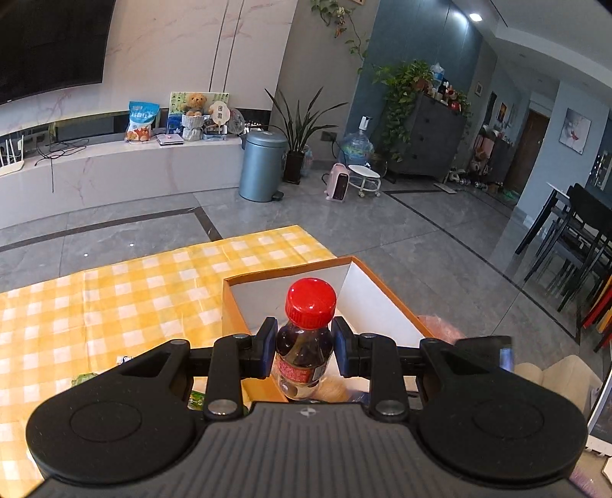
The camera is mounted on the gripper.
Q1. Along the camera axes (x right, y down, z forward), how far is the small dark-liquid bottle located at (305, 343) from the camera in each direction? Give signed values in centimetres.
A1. (-0.3, 3.9, 12.2)

